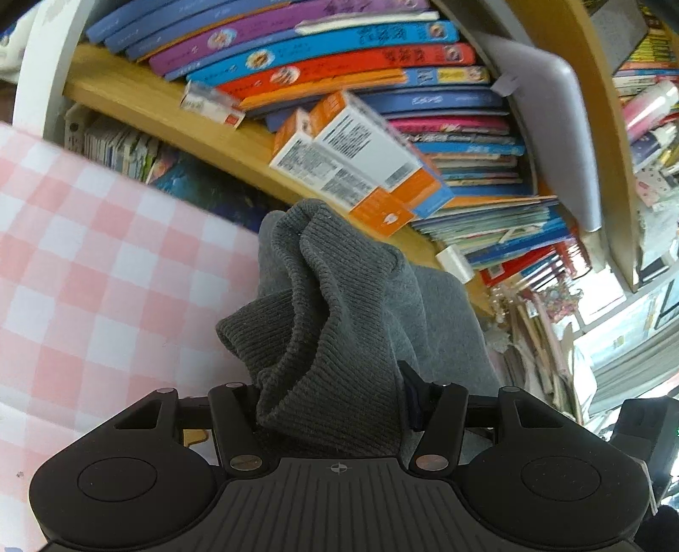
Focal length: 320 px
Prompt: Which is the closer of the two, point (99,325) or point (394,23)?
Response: point (99,325)

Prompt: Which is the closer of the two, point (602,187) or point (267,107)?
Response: point (267,107)

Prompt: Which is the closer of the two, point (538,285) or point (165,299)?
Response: point (165,299)

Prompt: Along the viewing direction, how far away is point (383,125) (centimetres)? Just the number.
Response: 23.2

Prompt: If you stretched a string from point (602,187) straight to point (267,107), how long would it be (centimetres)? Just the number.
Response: 45.1

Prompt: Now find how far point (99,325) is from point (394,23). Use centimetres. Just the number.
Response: 28.8

